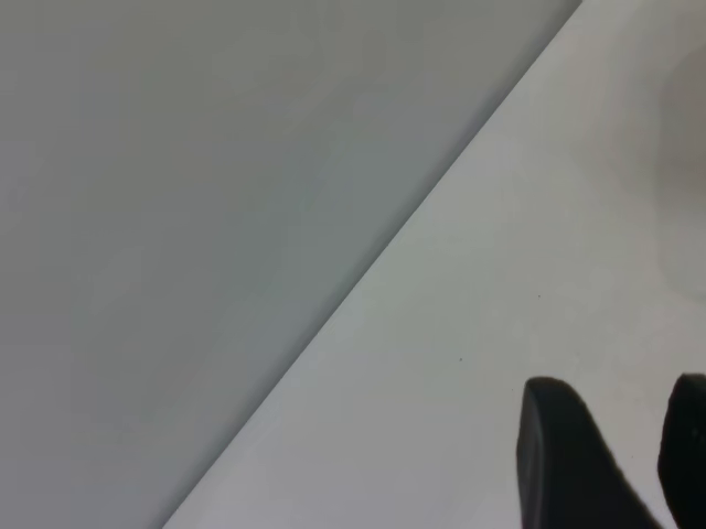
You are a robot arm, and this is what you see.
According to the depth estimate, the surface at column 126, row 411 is 51.1 cm from the camera.
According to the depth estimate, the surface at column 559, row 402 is 11.2 cm from the camera.
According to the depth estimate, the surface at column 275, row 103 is 47.0 cm from the camera.
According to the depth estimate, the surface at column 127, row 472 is 53.9 cm from the camera.
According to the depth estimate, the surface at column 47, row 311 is 43.6 cm from the camera.
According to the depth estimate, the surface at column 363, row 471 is 49.7 cm from the camera.
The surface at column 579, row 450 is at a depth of 9.6 cm.
